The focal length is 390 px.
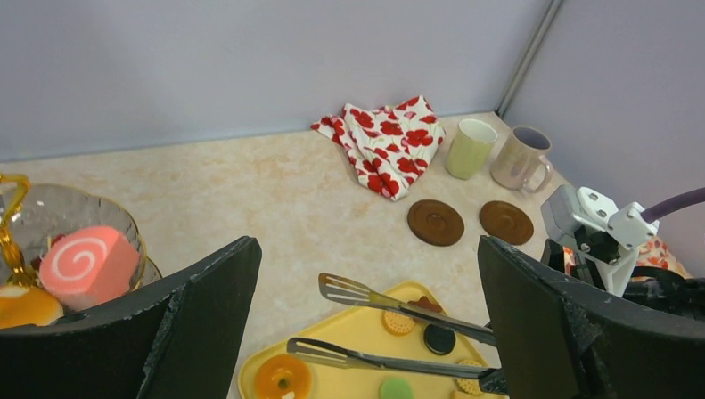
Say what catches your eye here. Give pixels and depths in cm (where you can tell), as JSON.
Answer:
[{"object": "glass dish", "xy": [72, 214]}, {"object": "orange sweet", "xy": [5, 305], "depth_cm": 25.6}, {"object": "pink swirl roll", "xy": [88, 263], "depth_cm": 27.7}]

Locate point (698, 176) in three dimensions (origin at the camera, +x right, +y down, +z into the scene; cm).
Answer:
(66.8, -4.4, 70.8)

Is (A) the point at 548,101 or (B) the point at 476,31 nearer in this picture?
(B) the point at 476,31

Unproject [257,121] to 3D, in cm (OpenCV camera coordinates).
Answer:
(-20.5, -16.8, 83.6)

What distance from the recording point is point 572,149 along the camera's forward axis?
3.094 ft

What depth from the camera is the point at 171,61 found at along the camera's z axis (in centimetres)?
67.8

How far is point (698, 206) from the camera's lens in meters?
0.72

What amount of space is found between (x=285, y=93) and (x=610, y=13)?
723 millimetres

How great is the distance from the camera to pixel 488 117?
1.08 meters

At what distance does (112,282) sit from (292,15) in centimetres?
58.1

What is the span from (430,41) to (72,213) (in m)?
0.77

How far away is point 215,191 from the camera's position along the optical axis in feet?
2.28

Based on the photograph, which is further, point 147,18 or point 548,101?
point 548,101

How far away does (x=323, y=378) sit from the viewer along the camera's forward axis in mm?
496

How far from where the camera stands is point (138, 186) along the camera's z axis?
67.3cm

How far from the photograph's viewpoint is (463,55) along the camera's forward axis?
93.2cm

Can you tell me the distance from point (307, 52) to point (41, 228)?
1.901 feet

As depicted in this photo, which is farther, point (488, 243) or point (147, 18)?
point (147, 18)
